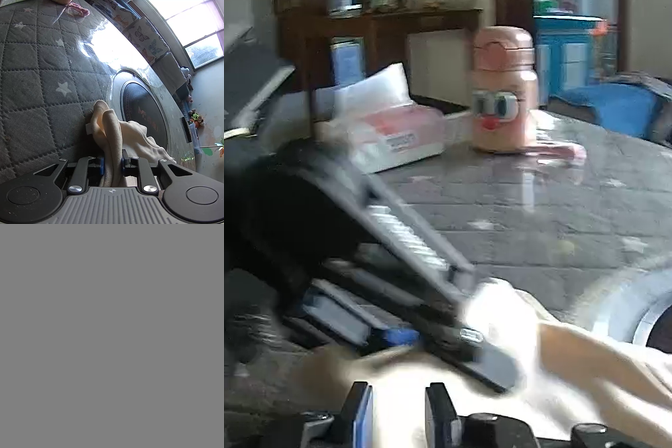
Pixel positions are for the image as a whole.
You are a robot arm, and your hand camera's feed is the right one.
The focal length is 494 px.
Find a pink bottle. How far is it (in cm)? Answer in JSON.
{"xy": [503, 98], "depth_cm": 52.8}
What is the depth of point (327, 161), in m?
0.158
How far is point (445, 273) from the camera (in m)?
0.175
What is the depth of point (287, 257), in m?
0.174
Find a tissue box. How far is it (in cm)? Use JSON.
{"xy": [392, 131], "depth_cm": 52.3}
